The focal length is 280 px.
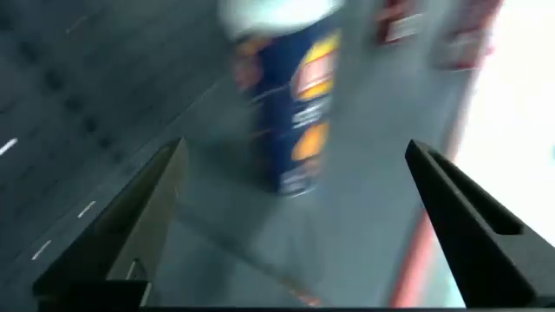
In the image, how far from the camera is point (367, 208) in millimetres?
311

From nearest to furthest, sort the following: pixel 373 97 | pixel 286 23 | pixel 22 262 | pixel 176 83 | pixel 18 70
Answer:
1. pixel 286 23
2. pixel 18 70
3. pixel 22 262
4. pixel 176 83
5. pixel 373 97

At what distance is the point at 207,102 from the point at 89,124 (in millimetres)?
153

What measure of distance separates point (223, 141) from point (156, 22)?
160mm

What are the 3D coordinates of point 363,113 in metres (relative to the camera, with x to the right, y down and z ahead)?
(0.121, -0.066, 0.400)

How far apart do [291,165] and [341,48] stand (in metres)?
0.32

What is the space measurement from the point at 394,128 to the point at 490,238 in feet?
1.06

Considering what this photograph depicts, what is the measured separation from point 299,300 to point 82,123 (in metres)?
0.26

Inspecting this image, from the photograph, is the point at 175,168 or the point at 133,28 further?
the point at 133,28

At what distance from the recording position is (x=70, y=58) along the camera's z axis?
0.785 feet

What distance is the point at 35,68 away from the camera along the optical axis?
0.22 m

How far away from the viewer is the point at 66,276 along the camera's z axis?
0.214 ft

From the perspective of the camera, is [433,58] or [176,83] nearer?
[176,83]

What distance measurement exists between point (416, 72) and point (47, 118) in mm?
471

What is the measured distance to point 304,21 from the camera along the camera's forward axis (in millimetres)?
177

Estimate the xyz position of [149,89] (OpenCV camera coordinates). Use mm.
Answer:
(-139, -79, 313)

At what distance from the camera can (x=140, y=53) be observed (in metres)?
0.29

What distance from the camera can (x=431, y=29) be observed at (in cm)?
51.8

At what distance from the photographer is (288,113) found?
230mm

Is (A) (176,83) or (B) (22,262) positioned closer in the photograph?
(B) (22,262)

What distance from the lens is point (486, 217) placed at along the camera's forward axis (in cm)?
8.8

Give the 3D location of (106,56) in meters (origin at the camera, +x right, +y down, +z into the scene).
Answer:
(-0.157, -0.096, 0.262)

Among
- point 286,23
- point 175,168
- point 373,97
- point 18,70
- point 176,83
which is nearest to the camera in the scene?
point 175,168
